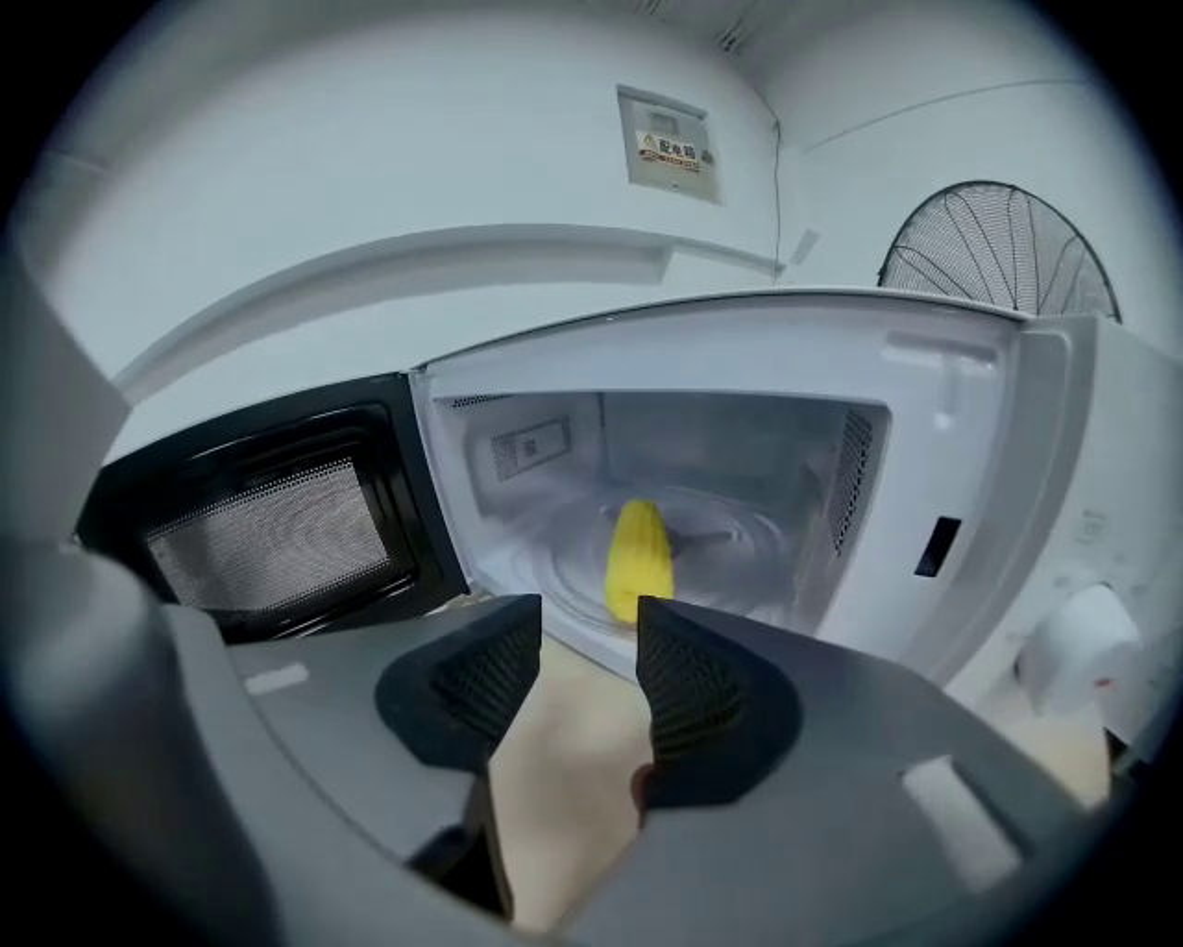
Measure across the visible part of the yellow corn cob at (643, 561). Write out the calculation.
Actual size ≈ 4.5 cm
Edges: (609, 561), (671, 561)
Size in the image = 671 − 609 = 62 px
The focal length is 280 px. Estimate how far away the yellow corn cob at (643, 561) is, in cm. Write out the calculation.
Distance = focal length × actual size / size in the image = 280 × 4.5 / 62 = 20.3 cm
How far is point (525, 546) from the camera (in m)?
0.306
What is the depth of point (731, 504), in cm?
33.9
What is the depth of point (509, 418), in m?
0.307
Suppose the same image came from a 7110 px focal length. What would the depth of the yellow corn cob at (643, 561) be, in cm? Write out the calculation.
Distance = focal length × actual size / size in the image = 7110 × 4.5 / 62 = 516.0 cm
